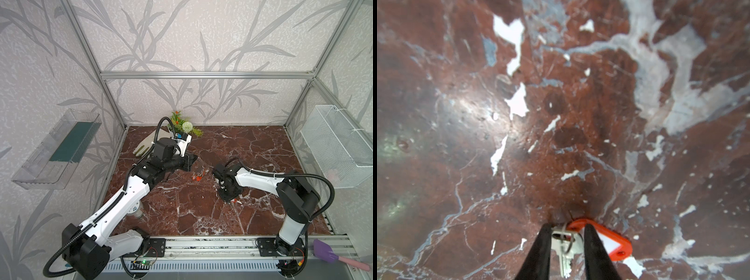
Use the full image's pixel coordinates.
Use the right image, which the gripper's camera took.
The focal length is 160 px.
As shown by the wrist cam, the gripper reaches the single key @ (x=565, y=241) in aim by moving down.
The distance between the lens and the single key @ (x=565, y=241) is ninety-nine millimetres.
